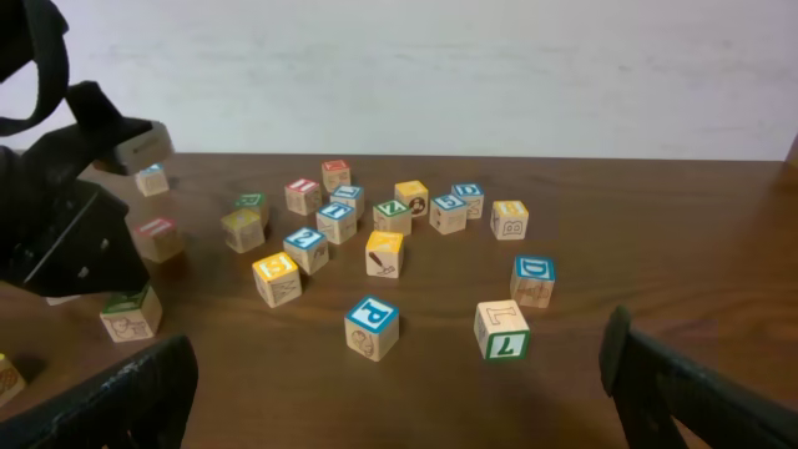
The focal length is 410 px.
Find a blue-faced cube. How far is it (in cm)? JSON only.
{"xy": [372, 318], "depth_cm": 28.8}
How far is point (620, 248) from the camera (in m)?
0.410
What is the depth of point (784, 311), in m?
0.335
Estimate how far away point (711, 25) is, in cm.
51.1
